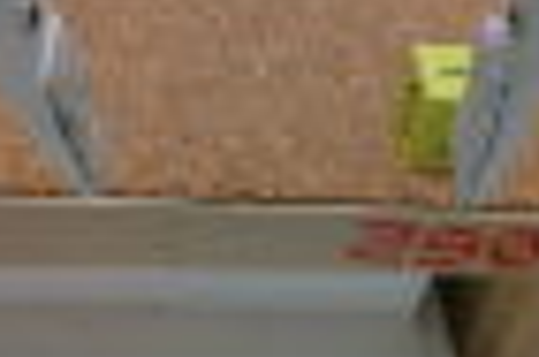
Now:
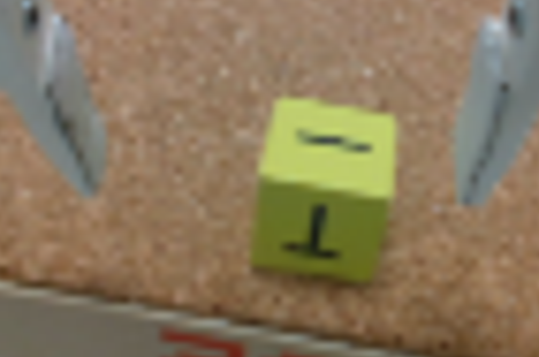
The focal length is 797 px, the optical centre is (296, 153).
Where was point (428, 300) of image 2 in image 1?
[531, 174]
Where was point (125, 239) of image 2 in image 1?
[313, 162]
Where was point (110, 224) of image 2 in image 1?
[296, 154]
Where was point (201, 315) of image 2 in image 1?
[390, 205]
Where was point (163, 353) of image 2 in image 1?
[355, 240]
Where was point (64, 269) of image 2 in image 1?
[283, 188]
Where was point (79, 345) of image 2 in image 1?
[291, 245]
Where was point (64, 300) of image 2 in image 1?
[290, 210]
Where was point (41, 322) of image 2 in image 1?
[267, 231]
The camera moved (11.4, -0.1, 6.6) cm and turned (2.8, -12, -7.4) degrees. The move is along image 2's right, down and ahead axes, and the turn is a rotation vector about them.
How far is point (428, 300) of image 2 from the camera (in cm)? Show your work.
Same point in image 1: (531, 174)
Lens distortion: small
Corrected for the turn = (531, 174) rotated by (-2.8, 12, 7.4) degrees = (720, 261)
Shift in x = 720 − 428 = 292 px
Pixels from centre = 720 − 296 = 424 px
Depth = (focal length × move right − pixels from centre × move ahead) / shift = (797 × 11.4 − 424 × 6.6) / 292 = (9085.8 − 2798.4) / 292 = 6287.4 / 292 = 21.5 cm
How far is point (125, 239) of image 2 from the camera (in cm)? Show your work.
Same point in image 1: (313, 162)
Lens distortion: small
Corrected for the turn = (313, 162) rotated by (-2.8, 12, 7.4) degrees = (479, 215)
Shift in x = 479 − 125 = 354 px
Pixels from centre = 479 − 296 = 183 px
Depth = (focal length × move right − pixels from centre × move ahead) / shift = (797 × 11.4 − 183 × 6.6) / 354 = (9085.8 − 1207.8) / 354 = 7878 / 354 = 22.3 cm
